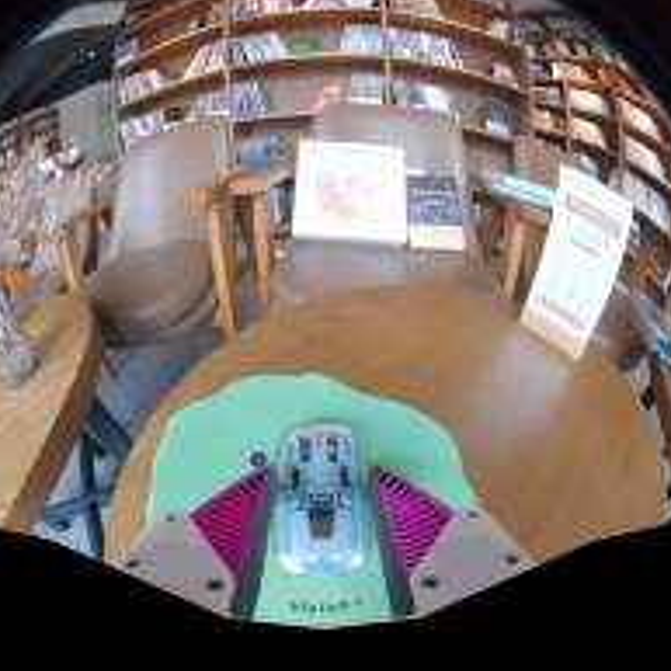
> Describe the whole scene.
A gripper with magenta ribbed fingers is positioned around a clear, bluish computer mouse on a light green mat, which lies on a wooden table. Brown padded chairs with wooden arms stand beyond the table, one holding a framed picture and a book, and a white printed sign stands on the table. Tall shelves full of books fill the background.
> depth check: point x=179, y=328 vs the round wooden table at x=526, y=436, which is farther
Point x=179, y=328.
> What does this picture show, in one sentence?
It shows a gripper around a transparent, mouse-like device on a green mat on a wooden table, in a room with chairs and bookshelves.
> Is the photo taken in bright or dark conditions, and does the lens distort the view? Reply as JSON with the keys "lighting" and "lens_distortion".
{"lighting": "bright", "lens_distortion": true}
